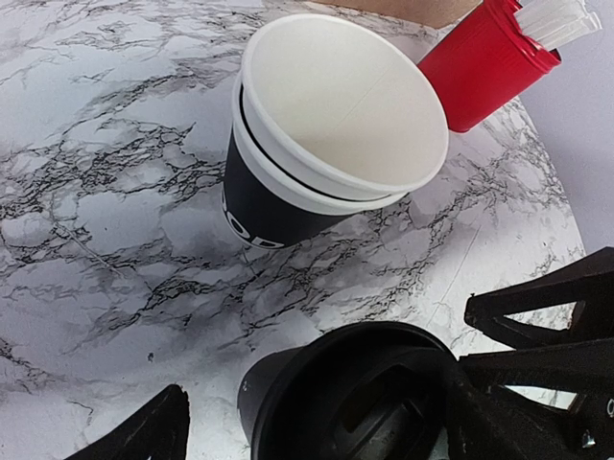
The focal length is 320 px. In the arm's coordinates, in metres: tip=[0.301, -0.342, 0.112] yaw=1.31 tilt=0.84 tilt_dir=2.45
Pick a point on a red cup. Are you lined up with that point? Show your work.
Red cup: pixel (484, 62)
Going straight down, the gripper lands at: (315, 404)
Error right in the picture ≈ 0.195 m
Error up in the picture ≈ 0.264 m
Picture right, in the arm's axes = (cos(yaw), sin(yaw)) = (cos(1.31), sin(1.31)) = (0.258, 0.966)
Picture up, in the arm's axes = (-sin(yaw), cos(yaw)) = (-0.966, 0.258)
Move = error right * picture right + error up * picture up = 0.195 * (0.258, 0.966) + 0.264 * (-0.966, 0.258) = (-0.205, 0.256) m
Target = tip + move = (0.301, -0.342) + (-0.205, 0.256) = (0.096, -0.086) m
Length of the move = sqrt((-0.205)^2 + 0.256^2) = 0.328 m
Lined up (within 0.02 m)? 0.328 >= 0.02, so no
